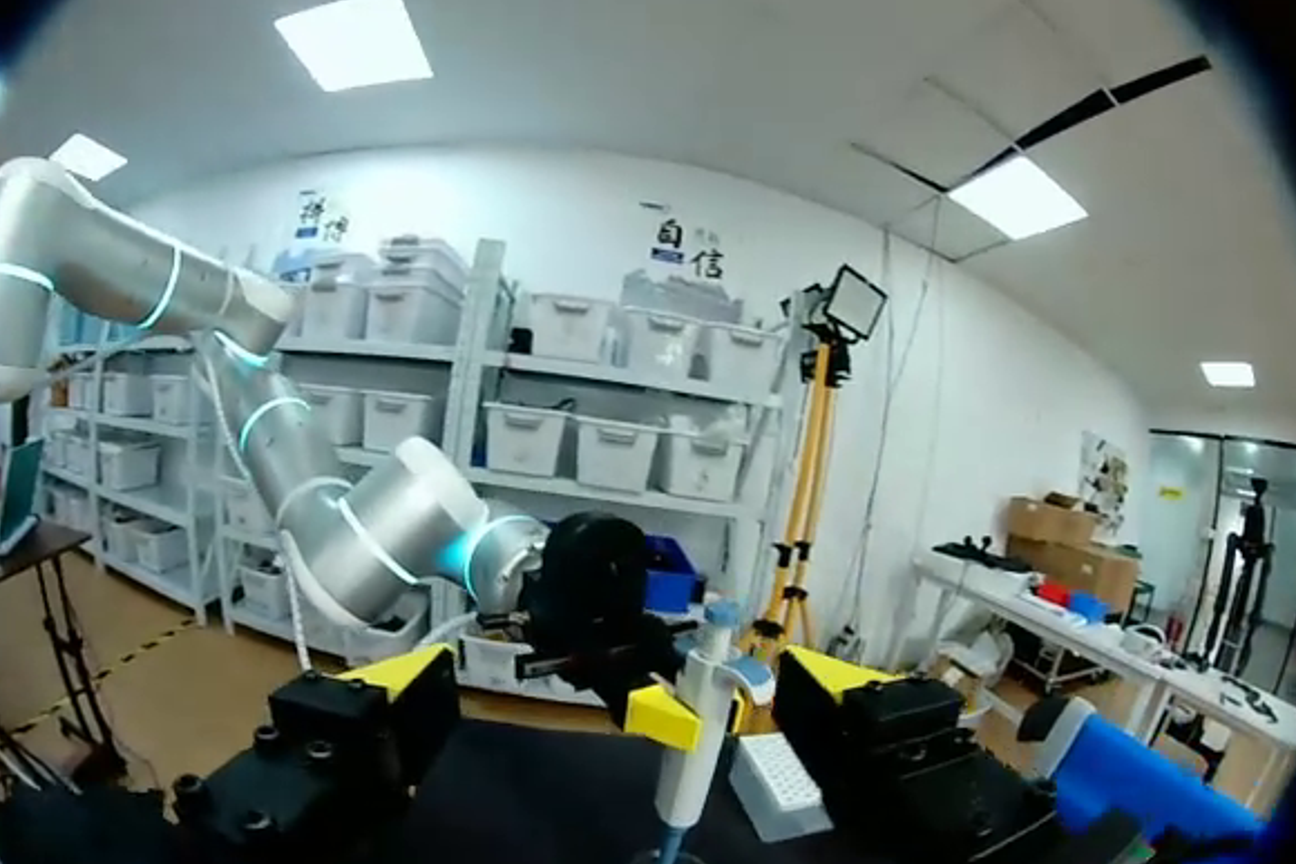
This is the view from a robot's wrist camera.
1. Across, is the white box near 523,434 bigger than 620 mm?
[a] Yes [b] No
[b]
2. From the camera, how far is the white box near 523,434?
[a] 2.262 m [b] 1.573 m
[b]
